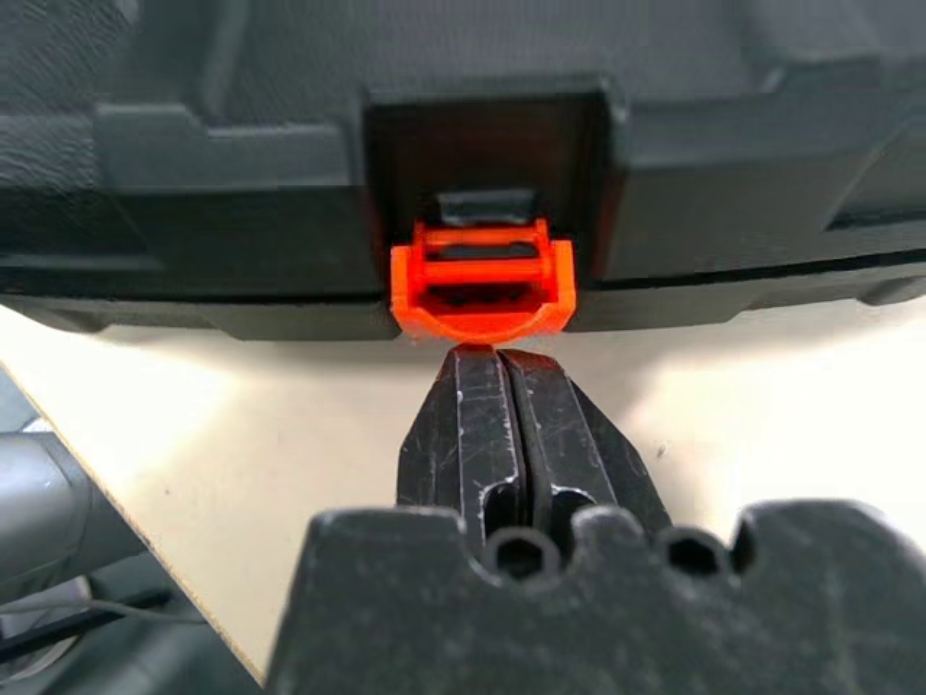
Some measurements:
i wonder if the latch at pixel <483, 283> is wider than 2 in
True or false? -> False.
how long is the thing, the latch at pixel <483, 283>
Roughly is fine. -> 0.03 m.
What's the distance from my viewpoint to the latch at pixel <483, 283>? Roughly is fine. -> 0.09 m.
